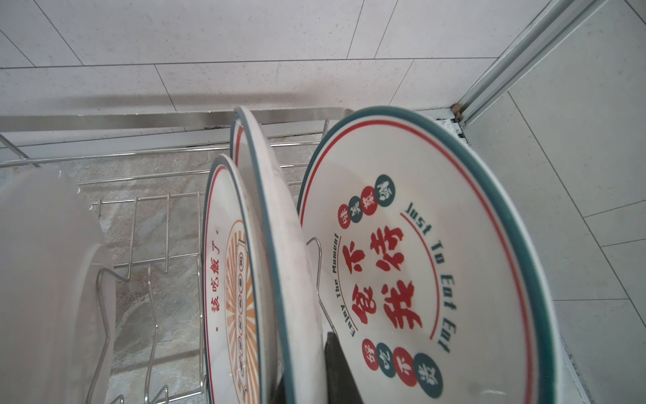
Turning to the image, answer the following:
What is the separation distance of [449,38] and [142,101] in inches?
14.93

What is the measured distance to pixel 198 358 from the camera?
0.22m

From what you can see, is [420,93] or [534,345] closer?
[534,345]

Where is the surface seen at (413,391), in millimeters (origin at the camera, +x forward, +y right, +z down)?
(125, 57, 90)

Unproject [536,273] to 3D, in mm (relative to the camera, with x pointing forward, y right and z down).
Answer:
(62, 62, 14)

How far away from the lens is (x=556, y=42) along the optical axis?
28.9 centimetres

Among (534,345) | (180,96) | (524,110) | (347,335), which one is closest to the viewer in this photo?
(534,345)

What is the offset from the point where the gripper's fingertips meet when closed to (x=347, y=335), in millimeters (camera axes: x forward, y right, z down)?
(85, 30, 37)

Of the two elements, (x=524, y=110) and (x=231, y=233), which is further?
(x=524, y=110)

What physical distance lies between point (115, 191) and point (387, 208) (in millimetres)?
287

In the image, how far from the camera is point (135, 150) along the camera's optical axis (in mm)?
270

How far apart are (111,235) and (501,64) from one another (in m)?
0.54

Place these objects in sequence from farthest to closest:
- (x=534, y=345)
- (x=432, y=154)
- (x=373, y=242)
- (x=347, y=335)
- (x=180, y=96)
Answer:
(x=180, y=96)
(x=347, y=335)
(x=373, y=242)
(x=432, y=154)
(x=534, y=345)

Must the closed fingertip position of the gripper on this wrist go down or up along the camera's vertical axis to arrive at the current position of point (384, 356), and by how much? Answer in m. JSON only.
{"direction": "down", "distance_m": 0.033}

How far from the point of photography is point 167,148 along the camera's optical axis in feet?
0.91

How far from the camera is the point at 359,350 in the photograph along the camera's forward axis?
0.17 meters

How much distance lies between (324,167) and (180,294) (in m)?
0.19

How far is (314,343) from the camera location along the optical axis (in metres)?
0.06

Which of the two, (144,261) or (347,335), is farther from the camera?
(144,261)

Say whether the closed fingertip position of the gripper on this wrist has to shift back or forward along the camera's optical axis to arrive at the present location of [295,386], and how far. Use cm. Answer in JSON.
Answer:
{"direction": "back", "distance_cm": 3.7}

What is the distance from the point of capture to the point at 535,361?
0.06m

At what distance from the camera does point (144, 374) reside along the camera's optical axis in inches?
8.11

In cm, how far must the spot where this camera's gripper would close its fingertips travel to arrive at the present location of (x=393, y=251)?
7.1

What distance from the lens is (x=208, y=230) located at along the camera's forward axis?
20.2 centimetres

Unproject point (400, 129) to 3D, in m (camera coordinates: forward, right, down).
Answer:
(0.110, 0.043, -0.040)
